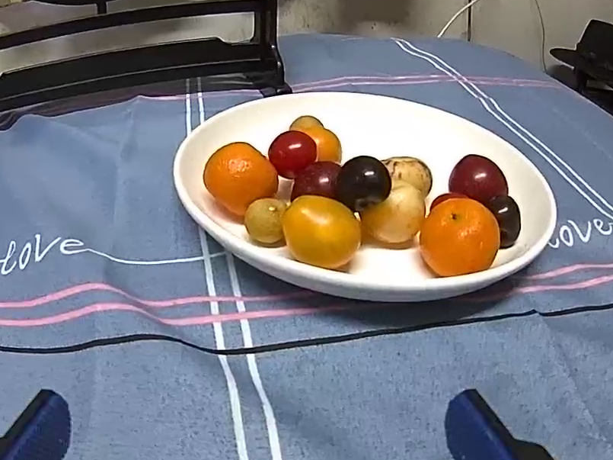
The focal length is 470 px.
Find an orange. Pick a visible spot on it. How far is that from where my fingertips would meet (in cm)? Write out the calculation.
Where the fingertips would meet: at (255, 381), depth ≈ 13.1 cm
Orange: at (241, 175), depth ≈ 26.7 cm
Forward = object depth − fingertip depth = 26.7 − 13.1 = 13.6 cm
Right of the fingertips ≈ -0.8 cm
Down from the fingertips ≈ -8.2 cm
Straight-line distance = √(forward² + right² + down²) = √(13.6² + (-0.8)² + (-8.2)²) = 15.9 cm
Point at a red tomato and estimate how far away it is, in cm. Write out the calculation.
Location: (292, 152)
Opposite edges: (274, 166), (311, 136)
Apparent size = √((311 − 274)² + (166 − 136)²) = 48 px
Actual size ≈ 3.0 cm
Distance = focal length × actual size ÷ apparent size = 470 × 3.0 ÷ 48 = 29.4 cm
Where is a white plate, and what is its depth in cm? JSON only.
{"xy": [371, 124], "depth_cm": 37.9}
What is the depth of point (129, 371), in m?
0.206
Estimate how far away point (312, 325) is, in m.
0.228
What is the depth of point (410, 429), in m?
0.184
